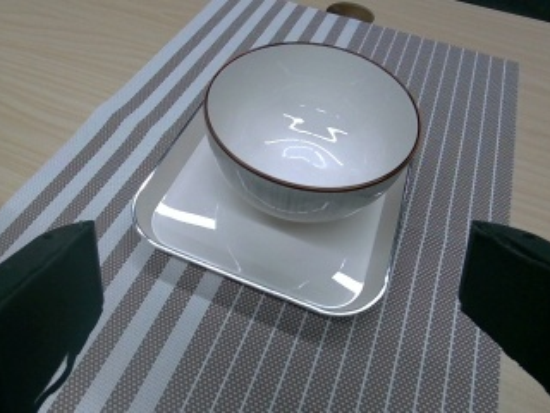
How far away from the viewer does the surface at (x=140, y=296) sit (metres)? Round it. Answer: Somewhere near 0.20 m.
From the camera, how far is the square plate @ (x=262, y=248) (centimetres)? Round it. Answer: Maybe 22 cm.
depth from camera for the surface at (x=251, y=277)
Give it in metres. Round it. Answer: The camera is 0.21 m from the surface at (x=251, y=277).
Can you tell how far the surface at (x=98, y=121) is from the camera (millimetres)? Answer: About 273 mm from the camera.
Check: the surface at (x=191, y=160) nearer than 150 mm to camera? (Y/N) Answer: N
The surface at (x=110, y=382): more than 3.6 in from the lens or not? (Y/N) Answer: Y
